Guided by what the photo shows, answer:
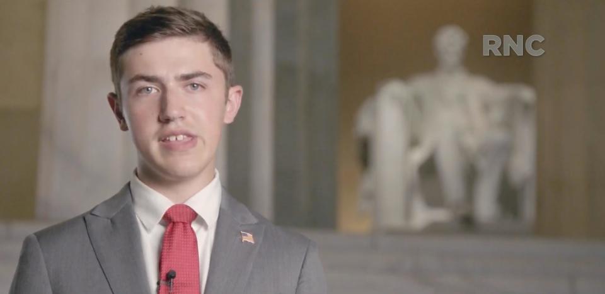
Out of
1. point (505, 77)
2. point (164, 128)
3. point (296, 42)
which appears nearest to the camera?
point (164, 128)

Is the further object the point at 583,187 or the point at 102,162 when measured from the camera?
the point at 583,187

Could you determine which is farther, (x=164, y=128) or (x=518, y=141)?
(x=518, y=141)

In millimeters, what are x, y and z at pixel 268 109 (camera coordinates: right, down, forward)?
(-281, -304, 7340)

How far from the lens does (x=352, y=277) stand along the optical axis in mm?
4402

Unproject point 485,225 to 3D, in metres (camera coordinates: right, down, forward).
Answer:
(1.80, 0.77, 8.81)

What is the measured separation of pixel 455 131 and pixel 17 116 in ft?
14.2

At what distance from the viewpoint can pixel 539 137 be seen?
1007 centimetres

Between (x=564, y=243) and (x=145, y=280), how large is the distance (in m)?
4.36

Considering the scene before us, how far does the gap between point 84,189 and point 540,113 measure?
612 centimetres

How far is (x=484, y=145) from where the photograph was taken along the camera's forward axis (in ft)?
28.7

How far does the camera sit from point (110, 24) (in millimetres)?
5746

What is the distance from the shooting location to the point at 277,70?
977 centimetres

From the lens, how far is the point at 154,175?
4.37ft

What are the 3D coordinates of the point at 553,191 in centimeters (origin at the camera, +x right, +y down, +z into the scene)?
(276, 49, 989)

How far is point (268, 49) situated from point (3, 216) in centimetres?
309

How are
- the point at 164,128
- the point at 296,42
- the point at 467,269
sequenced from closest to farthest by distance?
the point at 164,128, the point at 467,269, the point at 296,42

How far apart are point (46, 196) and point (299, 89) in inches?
185

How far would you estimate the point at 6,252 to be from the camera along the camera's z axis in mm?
4566

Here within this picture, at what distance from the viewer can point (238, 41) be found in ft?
25.0

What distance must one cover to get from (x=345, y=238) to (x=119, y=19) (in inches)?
76.8

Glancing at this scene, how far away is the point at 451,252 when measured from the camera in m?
5.15
